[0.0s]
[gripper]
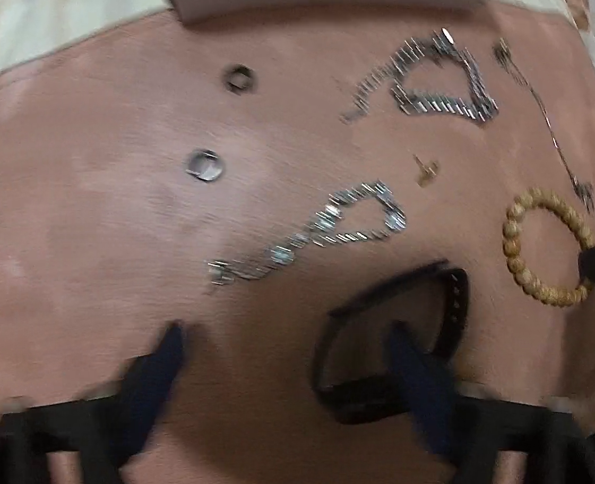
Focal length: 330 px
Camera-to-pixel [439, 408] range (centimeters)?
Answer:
7.2
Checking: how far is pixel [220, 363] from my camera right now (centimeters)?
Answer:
12.8
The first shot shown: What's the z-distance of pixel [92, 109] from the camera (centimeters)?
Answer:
12.8
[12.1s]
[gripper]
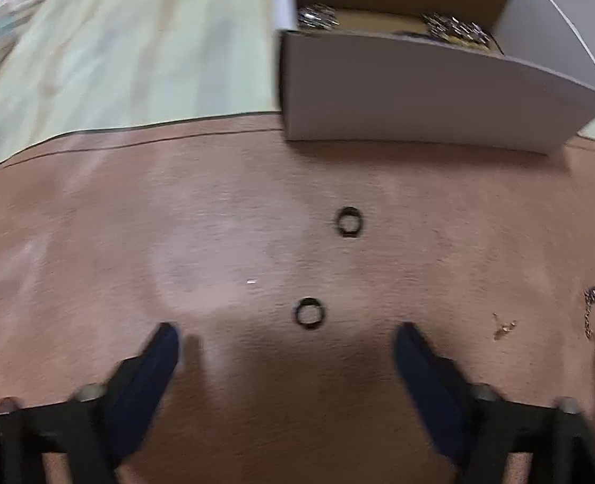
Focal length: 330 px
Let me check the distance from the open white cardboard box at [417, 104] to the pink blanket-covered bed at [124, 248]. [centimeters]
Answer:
14.6
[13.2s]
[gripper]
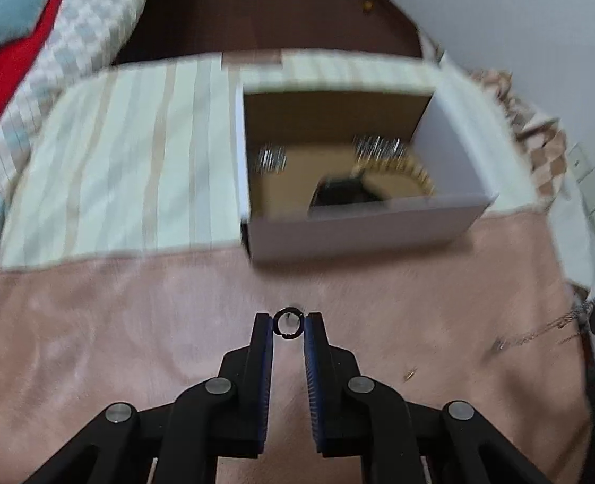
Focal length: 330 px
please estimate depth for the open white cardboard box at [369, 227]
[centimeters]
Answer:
21.6
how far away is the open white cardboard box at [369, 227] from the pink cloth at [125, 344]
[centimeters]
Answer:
19.3
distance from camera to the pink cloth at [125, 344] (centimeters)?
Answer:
20.6
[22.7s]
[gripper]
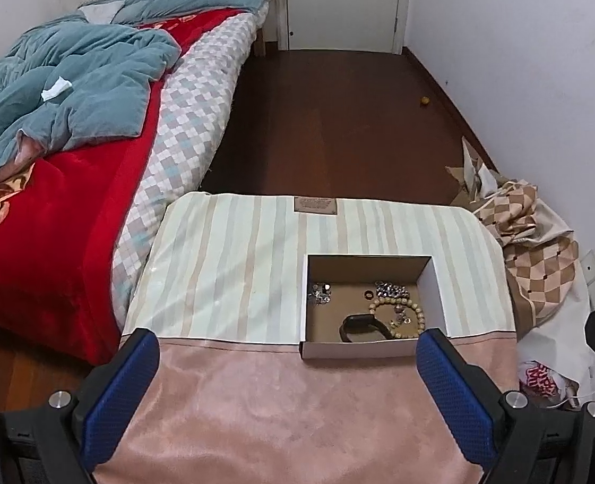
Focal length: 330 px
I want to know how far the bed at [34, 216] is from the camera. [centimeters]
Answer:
47.6
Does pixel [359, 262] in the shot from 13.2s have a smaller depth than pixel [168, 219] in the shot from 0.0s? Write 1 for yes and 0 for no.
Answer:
0
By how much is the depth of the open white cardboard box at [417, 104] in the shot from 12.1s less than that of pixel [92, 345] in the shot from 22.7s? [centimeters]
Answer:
39.5
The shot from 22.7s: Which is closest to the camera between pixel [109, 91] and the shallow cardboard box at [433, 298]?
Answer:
shallow cardboard box at [433, 298]
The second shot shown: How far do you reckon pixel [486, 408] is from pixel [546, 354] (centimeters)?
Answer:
11.3
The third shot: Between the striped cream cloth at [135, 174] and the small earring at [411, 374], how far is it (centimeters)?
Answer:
28.7
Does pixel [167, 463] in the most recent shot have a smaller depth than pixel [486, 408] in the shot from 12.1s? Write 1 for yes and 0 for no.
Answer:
0
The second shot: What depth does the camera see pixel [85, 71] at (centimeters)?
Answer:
16.1
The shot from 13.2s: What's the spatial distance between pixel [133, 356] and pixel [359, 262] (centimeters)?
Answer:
18.6
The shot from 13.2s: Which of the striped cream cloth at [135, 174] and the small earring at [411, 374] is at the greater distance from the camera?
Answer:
striped cream cloth
